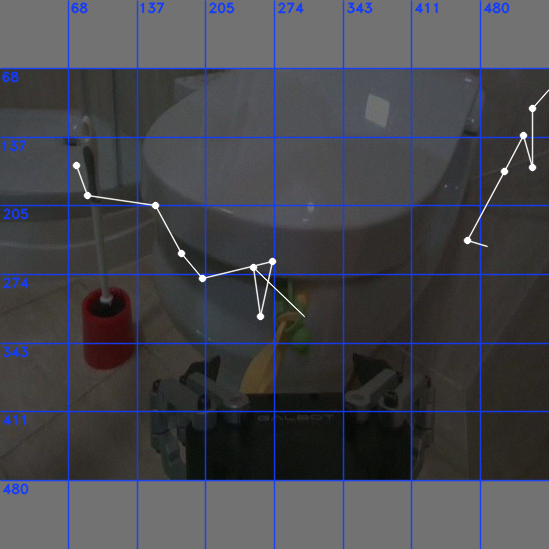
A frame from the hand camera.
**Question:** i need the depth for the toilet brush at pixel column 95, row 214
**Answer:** about 57.5 cm

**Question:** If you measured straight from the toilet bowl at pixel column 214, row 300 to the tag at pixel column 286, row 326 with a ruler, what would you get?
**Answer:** about 7.8 cm

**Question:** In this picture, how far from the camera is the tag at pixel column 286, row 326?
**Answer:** about 24.3 cm

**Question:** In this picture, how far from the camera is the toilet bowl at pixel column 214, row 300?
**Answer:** about 27.5 cm

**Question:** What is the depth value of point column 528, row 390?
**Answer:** about 54.1 cm

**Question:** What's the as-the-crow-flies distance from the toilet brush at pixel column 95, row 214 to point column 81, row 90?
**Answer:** about 32.4 cm

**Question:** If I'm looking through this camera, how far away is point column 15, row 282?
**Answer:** about 63.9 cm

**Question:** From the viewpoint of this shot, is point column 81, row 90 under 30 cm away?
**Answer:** no

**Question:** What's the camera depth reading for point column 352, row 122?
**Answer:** about 37.4 cm

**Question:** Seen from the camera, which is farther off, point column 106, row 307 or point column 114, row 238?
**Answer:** point column 114, row 238

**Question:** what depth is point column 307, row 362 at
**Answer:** about 27.3 cm

